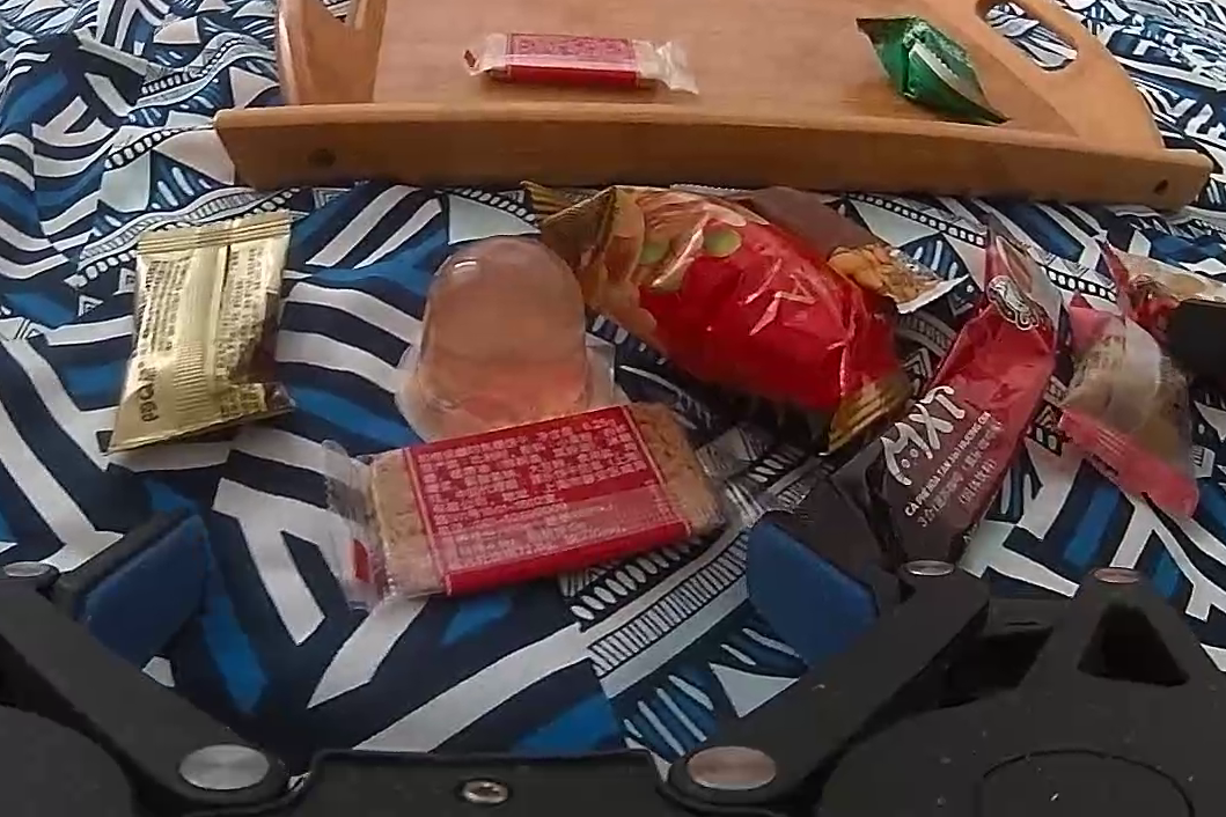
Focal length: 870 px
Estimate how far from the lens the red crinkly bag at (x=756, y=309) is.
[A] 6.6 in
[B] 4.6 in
A
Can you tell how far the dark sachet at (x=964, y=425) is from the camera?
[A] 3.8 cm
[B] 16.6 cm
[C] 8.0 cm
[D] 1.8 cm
B
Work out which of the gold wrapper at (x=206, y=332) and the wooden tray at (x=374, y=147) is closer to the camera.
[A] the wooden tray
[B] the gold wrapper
B
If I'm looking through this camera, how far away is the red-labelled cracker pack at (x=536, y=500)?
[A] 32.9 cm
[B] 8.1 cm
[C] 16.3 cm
C
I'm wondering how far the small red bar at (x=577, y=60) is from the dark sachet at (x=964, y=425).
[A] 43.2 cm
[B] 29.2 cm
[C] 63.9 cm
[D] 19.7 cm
D
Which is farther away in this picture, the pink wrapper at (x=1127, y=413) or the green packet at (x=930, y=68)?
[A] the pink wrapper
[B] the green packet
B
